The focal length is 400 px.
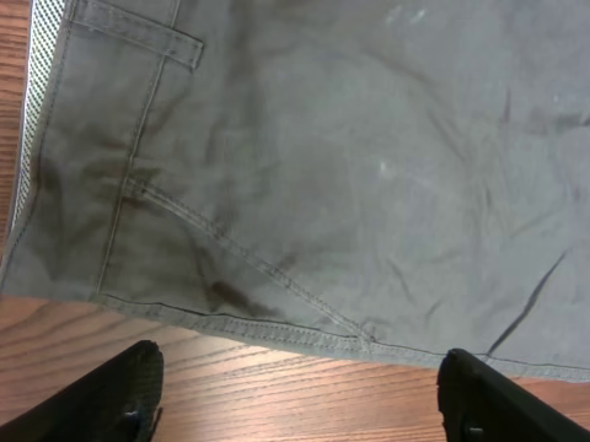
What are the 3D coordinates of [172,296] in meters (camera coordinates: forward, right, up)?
(0.219, -0.067, -0.041)

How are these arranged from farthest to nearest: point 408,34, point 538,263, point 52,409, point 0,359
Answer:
point 538,263 → point 0,359 → point 408,34 → point 52,409

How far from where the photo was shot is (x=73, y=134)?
0.181 m

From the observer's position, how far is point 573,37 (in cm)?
19.5

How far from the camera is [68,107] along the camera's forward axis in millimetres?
177

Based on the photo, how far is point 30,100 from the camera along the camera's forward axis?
6.84 inches

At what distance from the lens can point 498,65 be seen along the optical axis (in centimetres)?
19.6

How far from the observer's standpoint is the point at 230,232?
0.210 m

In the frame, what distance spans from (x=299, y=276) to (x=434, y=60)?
13.1 cm

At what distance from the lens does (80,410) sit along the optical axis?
0.212 ft

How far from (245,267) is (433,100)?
13.0 cm

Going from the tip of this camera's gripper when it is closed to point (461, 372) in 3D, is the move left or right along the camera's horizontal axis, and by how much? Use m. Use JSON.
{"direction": "right", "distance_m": 0.035}

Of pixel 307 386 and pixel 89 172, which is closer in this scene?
pixel 89 172

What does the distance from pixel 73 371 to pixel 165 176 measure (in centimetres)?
13.0

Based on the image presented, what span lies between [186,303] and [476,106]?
187mm

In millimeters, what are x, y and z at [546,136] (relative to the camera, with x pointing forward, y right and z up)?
(214, 137, 46)

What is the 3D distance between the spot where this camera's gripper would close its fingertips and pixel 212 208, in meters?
0.124

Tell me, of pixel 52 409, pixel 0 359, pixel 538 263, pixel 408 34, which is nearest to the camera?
pixel 52 409

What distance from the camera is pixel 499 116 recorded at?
20.6 centimetres

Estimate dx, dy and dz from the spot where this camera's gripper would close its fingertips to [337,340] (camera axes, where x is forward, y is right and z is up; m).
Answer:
(0.151, 0.025, -0.040)

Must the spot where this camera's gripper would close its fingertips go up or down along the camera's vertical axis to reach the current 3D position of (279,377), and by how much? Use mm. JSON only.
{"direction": "down", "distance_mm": 65}

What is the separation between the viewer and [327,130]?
19.6 centimetres

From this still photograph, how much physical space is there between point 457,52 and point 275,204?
116 millimetres

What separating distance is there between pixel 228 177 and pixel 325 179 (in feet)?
0.161

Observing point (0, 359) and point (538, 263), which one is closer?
point (0, 359)

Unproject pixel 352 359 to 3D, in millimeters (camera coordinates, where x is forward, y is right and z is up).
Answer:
(254, 37, -88)

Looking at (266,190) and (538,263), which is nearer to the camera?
(266,190)
